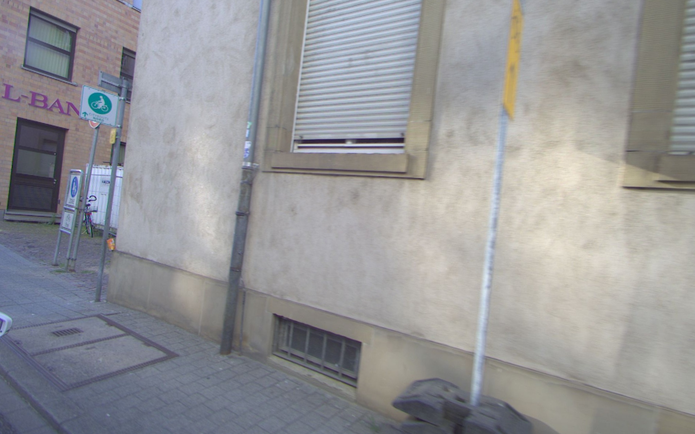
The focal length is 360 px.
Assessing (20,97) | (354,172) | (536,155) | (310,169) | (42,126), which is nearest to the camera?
(536,155)

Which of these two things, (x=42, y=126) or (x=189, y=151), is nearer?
(x=189, y=151)

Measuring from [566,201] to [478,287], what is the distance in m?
0.75

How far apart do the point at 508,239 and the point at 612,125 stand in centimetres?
87

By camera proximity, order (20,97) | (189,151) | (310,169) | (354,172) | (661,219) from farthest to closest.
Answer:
(20,97), (189,151), (310,169), (354,172), (661,219)

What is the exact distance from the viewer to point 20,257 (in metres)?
7.46

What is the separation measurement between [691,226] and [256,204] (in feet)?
10.6

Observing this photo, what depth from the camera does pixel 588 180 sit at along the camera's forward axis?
2.19 meters

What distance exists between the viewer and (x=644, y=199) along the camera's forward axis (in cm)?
205

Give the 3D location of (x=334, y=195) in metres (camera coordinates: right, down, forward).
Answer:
(-0.11, -0.18, 3.14)

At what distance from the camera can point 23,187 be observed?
43.5ft

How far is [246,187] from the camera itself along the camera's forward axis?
11.7 feet

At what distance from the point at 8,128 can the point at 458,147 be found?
16.1 m

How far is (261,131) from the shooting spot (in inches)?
144

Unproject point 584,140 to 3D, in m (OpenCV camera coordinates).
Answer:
(1.45, -0.45, 2.22)

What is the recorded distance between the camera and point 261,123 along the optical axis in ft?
12.0

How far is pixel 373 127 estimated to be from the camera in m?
3.21

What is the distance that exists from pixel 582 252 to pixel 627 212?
0.32 m

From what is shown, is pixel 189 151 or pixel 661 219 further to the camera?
pixel 189 151

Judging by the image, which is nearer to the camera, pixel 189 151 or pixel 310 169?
pixel 310 169

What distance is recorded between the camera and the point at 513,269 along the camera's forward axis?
2.36 meters

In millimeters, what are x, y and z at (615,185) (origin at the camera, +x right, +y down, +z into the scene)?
(1575, -179, 2115)

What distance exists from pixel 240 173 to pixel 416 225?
6.59 feet
